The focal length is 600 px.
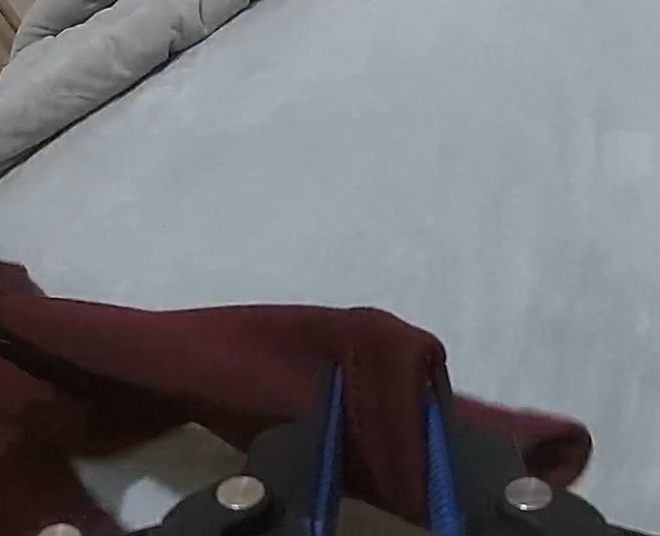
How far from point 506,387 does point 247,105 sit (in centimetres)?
50.9

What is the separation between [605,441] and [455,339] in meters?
0.111

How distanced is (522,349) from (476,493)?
0.248m

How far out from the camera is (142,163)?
2.329 feet

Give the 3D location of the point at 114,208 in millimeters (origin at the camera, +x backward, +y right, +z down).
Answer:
(-662, -252, -67)

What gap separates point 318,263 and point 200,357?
0.255 metres

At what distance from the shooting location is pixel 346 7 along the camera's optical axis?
0.783 metres

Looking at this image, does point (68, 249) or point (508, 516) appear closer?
point (508, 516)

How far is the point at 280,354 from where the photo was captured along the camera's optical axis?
185 mm

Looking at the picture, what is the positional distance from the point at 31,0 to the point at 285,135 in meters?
1.430

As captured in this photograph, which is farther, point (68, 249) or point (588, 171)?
point (68, 249)

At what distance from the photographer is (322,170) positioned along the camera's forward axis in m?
0.535

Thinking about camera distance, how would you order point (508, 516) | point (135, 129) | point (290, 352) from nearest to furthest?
point (508, 516) < point (290, 352) < point (135, 129)

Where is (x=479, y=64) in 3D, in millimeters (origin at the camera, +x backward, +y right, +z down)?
(-540, 143, -197)

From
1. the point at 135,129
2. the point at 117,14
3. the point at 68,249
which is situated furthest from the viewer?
the point at 117,14

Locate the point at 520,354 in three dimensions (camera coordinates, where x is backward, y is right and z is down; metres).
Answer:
(-0.312, 0.103, 0.048)

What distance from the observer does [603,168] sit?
37.6 cm

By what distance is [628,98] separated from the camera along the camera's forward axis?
413 millimetres

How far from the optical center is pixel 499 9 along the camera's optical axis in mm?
602

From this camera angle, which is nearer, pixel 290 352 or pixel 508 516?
pixel 508 516

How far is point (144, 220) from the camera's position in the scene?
0.613m

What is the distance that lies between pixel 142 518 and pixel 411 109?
412mm

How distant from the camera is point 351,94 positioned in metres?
0.611
